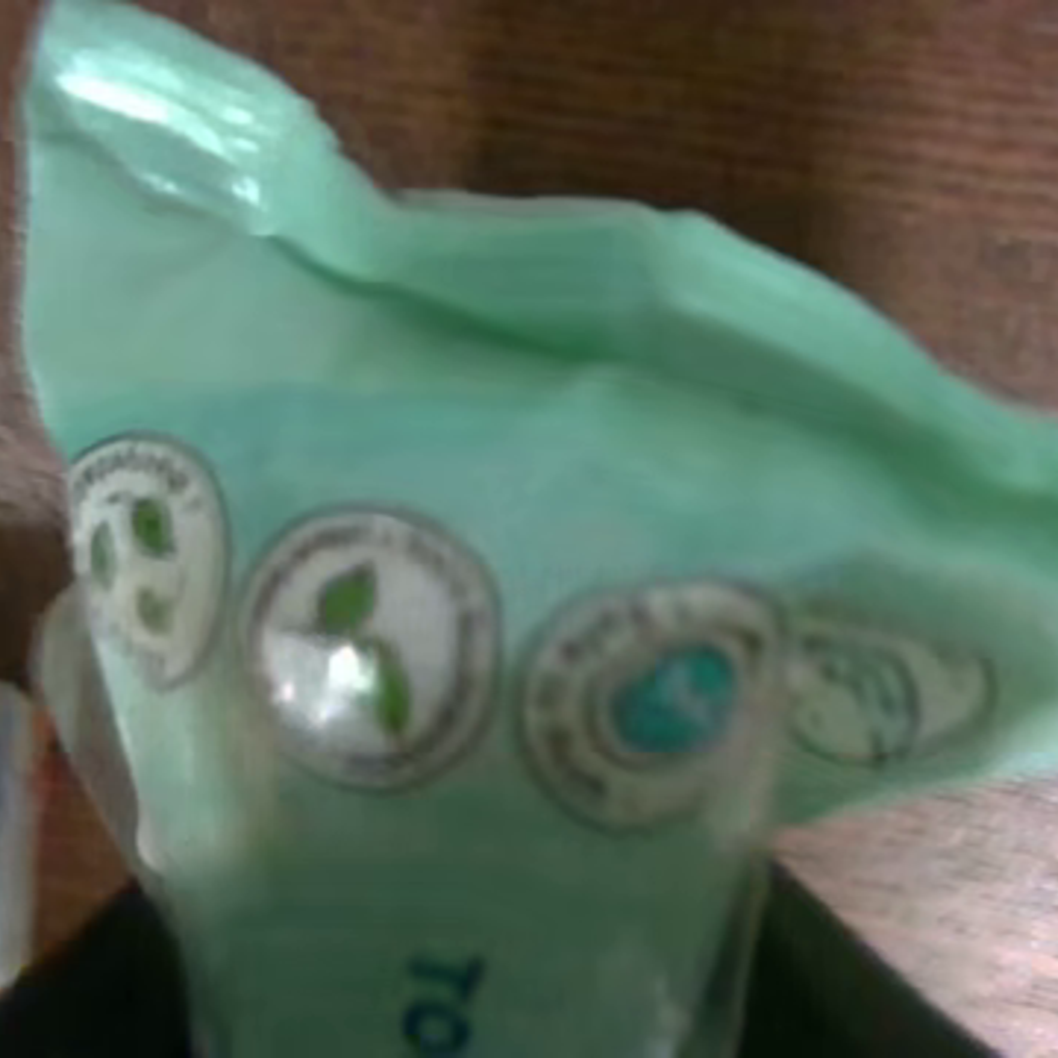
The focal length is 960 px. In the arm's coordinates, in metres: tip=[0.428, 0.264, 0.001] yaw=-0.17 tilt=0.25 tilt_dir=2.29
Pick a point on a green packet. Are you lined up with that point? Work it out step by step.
Green packet: at (589, 574)
Going straight down, the gripper lands at: (472, 827)
Error right in the picture: about 0.012 m
Error up in the picture: about 0.040 m
Picture right, in the arm's axes = (cos(yaw), sin(yaw)) = (cos(-0.17), sin(-0.17)) = (0.986, -0.169)
Picture up, in the arm's axes = (-sin(yaw), cos(yaw)) = (0.169, 0.986)
Move = error right * picture right + error up * picture up = 0.012 * (0.986, -0.169) + 0.040 * (0.169, 0.986) = (0.019, 0.037) m
Target = tip + move = (0.428, 0.264) + (0.019, 0.037) = (0.447, 0.301) m
Distance to move = sqrt(0.019^2 + 0.037^2) = 0.042 m
Lined up (within 0.02 m)? 0.042 >= 0.02, so no
